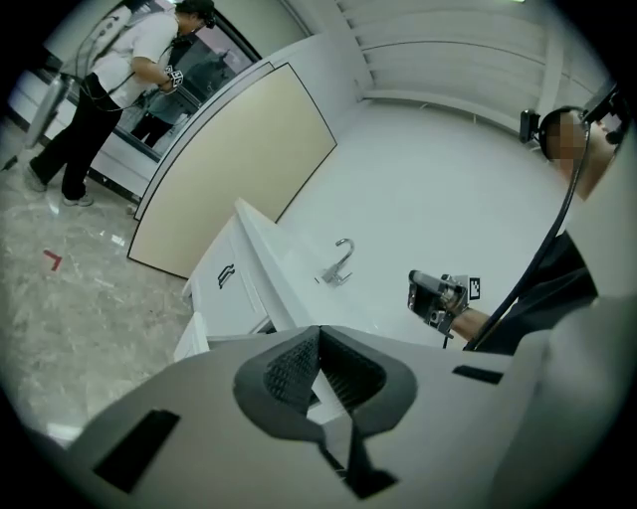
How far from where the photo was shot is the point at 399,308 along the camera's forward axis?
0.667m

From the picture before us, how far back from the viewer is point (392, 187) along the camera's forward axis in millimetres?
916

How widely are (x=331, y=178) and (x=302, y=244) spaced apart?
2.095 ft

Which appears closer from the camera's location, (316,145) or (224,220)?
(224,220)

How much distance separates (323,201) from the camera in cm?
115.9

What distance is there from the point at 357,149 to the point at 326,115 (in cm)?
72.4

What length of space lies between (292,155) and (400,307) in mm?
1353

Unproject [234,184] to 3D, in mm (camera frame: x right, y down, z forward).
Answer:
(-610, -503, 935)

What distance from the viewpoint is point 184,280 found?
931 mm

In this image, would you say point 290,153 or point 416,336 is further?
point 290,153

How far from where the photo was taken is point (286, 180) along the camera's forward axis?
1209 mm

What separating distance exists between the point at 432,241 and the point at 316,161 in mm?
1215

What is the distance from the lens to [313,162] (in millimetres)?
1299

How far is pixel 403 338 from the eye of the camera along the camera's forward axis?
60.7cm

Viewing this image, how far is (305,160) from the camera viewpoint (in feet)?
4.041

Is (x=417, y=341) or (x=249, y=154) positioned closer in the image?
(x=417, y=341)

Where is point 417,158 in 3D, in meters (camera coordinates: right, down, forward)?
(0.727, -0.717, 0.893)

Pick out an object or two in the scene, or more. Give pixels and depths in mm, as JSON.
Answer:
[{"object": "dark handle", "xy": [227, 275], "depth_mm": 614}]
